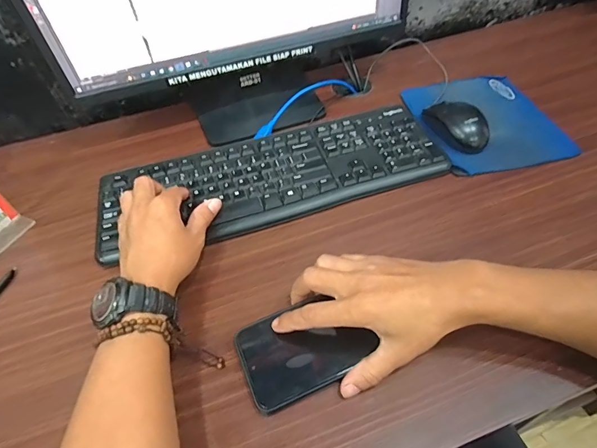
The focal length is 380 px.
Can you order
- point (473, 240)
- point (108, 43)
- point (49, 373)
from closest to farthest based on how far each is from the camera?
point (49, 373) → point (473, 240) → point (108, 43)

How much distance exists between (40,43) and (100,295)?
0.335 m

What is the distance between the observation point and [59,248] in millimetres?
453

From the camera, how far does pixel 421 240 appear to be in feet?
1.394

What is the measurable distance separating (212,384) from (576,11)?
0.976 meters

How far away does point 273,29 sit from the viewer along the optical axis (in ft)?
1.767

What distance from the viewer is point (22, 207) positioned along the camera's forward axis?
50.4 cm

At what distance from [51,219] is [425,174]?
48.0 centimetres

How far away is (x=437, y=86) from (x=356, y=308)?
1.488ft

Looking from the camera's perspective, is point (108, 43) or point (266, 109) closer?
point (108, 43)

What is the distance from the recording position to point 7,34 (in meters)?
0.533

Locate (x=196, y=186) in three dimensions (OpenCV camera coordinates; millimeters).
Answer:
(-128, -47, 479)

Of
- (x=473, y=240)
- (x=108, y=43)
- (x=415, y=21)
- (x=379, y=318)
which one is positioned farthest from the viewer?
(x=415, y=21)

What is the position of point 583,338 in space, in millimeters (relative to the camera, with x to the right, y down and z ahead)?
(222, 89, 293)

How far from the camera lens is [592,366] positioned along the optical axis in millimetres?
317

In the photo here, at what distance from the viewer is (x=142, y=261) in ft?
1.138

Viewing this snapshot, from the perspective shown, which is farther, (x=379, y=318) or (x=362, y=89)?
(x=362, y=89)

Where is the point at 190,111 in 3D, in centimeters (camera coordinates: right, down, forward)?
(-17.8, -18.6, 63.0)

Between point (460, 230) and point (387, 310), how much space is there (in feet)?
0.590

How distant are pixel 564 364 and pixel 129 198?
0.446 meters

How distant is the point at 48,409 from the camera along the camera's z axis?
13.42 inches

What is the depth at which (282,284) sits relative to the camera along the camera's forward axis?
15.77 inches

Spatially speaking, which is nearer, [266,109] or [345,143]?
[345,143]
